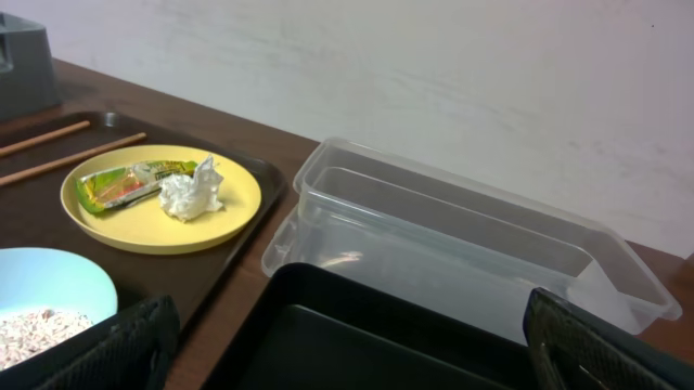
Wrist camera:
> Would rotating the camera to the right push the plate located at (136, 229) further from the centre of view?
Yes.
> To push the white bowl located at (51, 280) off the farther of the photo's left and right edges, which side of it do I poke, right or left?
Left.
